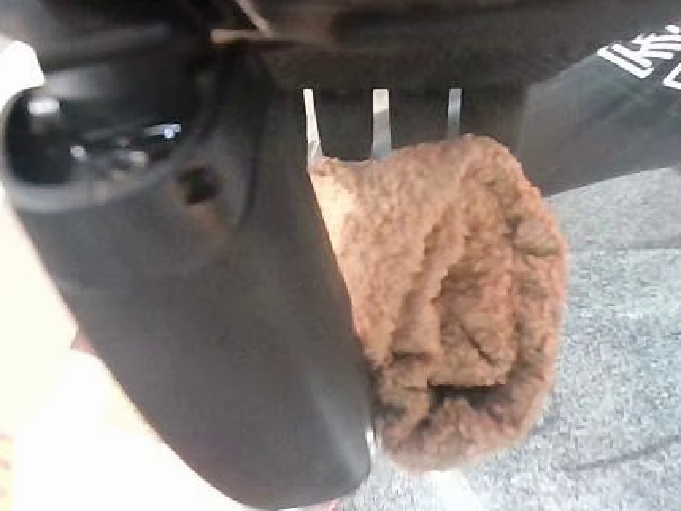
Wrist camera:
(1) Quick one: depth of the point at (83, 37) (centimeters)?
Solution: around 5.6 centimeters
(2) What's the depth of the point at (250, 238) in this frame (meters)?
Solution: around 0.065 meters
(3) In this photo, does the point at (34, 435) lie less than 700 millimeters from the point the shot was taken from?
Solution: yes
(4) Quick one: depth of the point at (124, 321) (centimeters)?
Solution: around 6.9 centimeters
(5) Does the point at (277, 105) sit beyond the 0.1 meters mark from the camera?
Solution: no
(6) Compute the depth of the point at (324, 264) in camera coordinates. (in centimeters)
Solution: around 7.7 centimeters
